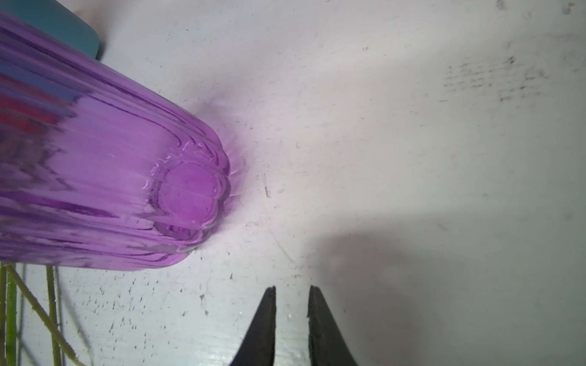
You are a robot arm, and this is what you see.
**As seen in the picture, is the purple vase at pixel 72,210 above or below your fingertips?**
above

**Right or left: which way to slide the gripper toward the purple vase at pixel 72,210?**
left

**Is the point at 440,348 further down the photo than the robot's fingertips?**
yes

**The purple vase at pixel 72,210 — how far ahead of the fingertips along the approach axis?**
0.3in

